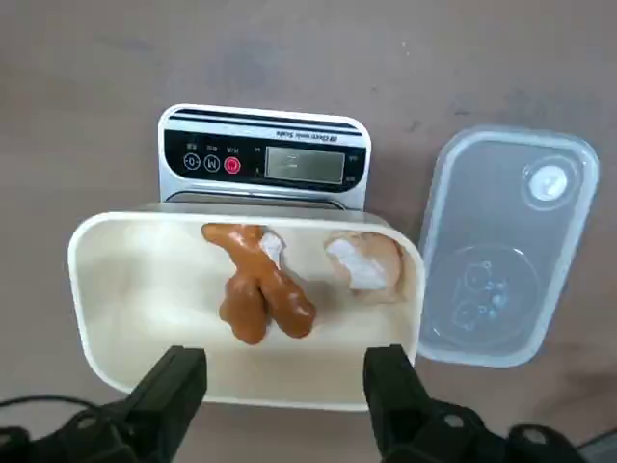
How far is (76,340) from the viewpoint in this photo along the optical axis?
0.33m

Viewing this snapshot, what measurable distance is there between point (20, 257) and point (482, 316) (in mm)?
389

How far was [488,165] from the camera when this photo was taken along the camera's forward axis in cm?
26.8

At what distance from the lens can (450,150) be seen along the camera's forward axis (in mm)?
266

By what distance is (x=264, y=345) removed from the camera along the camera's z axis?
27.0 cm

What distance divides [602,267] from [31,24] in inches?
17.91

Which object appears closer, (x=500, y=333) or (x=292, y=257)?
(x=292, y=257)

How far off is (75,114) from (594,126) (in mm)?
372

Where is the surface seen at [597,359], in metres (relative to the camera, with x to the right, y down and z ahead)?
(0.244, 0.106, 0.315)

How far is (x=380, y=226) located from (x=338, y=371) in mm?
114

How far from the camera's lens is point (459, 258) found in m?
0.29

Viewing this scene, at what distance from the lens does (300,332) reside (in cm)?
25.8

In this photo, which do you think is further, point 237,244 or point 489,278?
point 489,278

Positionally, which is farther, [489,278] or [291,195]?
[489,278]

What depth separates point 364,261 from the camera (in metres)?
0.23

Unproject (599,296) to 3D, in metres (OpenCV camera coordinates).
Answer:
(0.231, 0.049, 0.297)

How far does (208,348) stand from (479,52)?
277 mm

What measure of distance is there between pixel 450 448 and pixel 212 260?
0.675 feet

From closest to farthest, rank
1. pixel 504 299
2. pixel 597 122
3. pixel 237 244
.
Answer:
pixel 237 244 → pixel 597 122 → pixel 504 299

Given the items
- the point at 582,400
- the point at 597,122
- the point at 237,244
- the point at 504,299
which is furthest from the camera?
the point at 582,400

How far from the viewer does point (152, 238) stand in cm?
25.8

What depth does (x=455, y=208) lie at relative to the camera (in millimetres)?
280

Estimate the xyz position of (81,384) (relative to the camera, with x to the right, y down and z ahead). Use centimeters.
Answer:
(-21.7, 14.0, 34.9)
